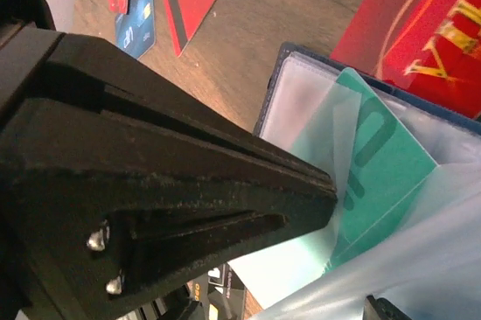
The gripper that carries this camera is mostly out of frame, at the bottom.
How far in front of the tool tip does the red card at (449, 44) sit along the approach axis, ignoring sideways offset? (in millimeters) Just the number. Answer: 29
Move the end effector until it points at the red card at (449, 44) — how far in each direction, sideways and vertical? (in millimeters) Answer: right by 44, then up by 70
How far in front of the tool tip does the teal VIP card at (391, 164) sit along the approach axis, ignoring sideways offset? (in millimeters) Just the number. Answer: 14
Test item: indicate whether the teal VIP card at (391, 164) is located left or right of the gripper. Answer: right
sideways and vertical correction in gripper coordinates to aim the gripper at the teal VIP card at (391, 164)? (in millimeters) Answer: right by 28, then up by 40
